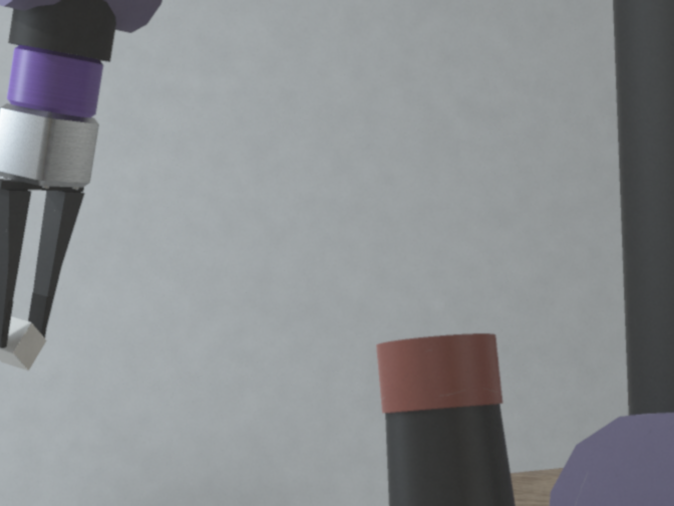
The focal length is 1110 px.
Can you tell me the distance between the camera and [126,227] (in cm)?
261.1

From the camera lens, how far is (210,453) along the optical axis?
258.7 centimetres

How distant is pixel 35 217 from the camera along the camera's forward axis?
8.342 feet

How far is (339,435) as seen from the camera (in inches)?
106.39

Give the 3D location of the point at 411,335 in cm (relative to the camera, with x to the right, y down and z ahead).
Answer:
(18.9, 20.9, 281.3)

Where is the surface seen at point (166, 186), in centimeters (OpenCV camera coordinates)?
(-40.9, -16.1, 266.2)

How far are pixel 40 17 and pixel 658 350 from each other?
513 millimetres

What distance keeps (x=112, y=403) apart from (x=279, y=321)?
0.446m

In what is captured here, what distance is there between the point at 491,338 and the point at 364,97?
2.646 metres

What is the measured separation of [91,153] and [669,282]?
514mm

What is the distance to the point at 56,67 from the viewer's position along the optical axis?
2.484ft

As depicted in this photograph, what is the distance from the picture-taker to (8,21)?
2599mm

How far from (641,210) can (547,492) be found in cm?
125.2

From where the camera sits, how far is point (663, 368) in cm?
39.1

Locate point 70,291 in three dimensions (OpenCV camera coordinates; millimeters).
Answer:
(-613, 89, 2541)

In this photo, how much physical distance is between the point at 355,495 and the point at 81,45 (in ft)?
6.815

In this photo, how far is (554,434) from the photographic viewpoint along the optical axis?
290.2cm

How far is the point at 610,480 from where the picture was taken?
15.23 inches
